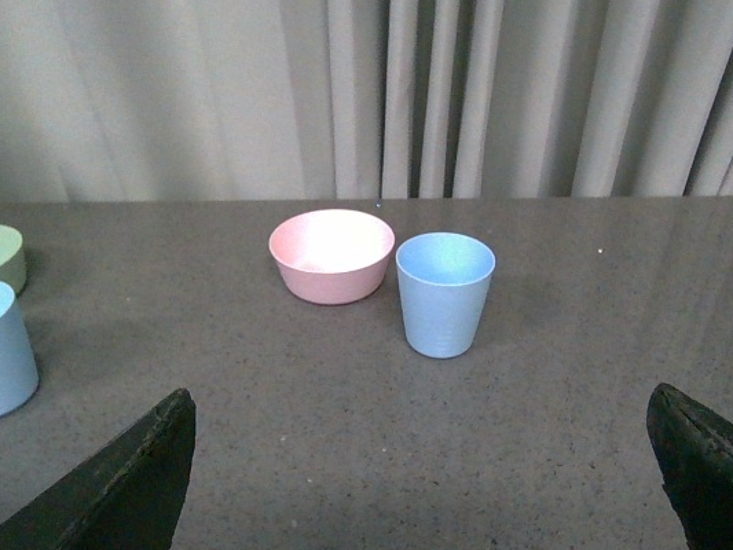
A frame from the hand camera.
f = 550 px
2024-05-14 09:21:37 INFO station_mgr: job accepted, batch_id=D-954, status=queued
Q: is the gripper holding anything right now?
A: No, nothing held
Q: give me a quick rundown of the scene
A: A pink bowl and a light blue cup sit near each other toward the back of a dark speckled surface. Another blue cup and a pale green container are partly cut off at the left edge. Pale curtains hang behind, and dark gripper fingers show at the bottom corners.
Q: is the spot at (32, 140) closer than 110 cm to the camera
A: yes
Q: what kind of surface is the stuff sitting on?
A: a dark grey-brown speckled surface
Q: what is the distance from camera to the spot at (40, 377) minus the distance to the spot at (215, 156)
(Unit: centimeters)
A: about -26.9 cm
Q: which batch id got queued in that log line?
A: D-954
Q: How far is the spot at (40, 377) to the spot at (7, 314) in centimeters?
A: about 8.1 cm
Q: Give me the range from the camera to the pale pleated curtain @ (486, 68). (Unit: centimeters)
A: about 60.7 cm
